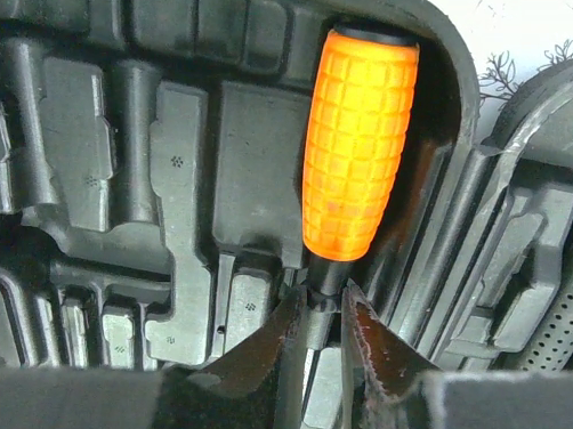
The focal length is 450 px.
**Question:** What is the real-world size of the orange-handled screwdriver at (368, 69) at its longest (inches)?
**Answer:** 3 inches

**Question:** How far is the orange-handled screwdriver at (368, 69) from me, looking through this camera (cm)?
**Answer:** 10 centimeters

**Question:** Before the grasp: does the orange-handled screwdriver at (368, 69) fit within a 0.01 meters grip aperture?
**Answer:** nope

